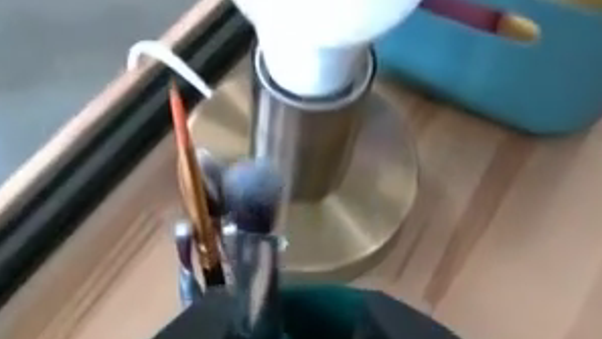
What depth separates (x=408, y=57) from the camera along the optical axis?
0.961 feet

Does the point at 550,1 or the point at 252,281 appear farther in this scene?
the point at 550,1

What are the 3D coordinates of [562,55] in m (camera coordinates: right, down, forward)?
(0.094, -0.041, 0.251)

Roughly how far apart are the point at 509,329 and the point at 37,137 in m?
1.339

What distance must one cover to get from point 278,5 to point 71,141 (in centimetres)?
14.6

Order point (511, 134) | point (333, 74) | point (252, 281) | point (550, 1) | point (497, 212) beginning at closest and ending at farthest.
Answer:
point (252, 281), point (333, 74), point (550, 1), point (497, 212), point (511, 134)

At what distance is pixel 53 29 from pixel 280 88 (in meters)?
1.568

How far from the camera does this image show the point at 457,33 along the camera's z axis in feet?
0.875

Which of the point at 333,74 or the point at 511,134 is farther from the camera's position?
the point at 511,134

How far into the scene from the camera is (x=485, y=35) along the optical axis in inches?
10.25

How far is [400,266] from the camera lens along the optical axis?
0.859 ft

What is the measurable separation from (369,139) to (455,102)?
0.057 meters

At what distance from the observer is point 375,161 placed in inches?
10.43

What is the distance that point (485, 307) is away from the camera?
0.252 metres

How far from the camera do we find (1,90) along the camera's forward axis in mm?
1489

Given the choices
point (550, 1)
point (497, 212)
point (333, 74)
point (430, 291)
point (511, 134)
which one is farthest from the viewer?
point (511, 134)

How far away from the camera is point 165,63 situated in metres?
0.303

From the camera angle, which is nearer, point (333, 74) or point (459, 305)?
point (333, 74)

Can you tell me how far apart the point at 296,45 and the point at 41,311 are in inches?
5.93

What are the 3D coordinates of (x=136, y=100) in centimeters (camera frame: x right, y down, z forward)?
(-7.5, -3.1, 29.7)

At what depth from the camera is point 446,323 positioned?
0.248 meters

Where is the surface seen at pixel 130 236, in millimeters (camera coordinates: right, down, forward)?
(-71, 28, 268)

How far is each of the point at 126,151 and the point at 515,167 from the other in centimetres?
16.8
